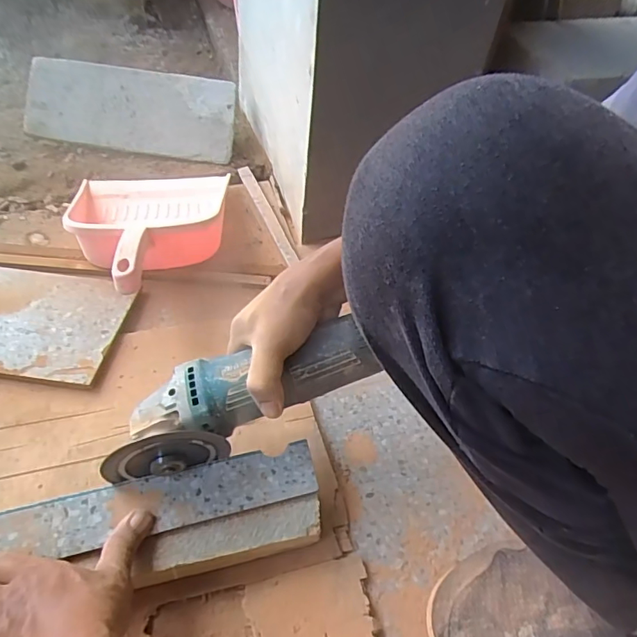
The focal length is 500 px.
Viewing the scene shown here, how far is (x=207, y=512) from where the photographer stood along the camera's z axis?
0.43 m

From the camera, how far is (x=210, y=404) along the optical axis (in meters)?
0.42

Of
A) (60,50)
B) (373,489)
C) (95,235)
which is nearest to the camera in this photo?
(373,489)

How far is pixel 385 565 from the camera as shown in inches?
18.11

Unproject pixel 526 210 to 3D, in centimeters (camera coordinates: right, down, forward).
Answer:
(7.1, -3.7, 17.0)

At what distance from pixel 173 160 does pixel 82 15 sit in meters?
0.52

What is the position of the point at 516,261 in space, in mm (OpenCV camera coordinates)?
(70, -20, 175)

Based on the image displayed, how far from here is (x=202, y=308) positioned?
64.1cm

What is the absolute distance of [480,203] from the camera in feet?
0.57

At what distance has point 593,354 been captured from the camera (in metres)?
0.18

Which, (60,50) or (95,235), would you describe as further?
(60,50)

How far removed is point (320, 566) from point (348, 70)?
0.53 meters

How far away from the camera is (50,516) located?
415mm

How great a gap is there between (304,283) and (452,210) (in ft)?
0.79

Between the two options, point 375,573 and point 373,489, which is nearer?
point 375,573

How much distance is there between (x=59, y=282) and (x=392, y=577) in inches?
20.78

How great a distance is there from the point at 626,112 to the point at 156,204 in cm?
60.7

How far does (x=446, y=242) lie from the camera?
0.18m

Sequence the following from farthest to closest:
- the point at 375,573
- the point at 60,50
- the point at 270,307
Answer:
the point at 60,50
the point at 375,573
the point at 270,307

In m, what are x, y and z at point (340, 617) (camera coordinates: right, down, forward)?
(0.019, 0.254, 0.422)

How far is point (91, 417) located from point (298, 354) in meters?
0.26

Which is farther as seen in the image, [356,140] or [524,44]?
[524,44]

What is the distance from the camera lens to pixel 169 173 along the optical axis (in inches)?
31.41
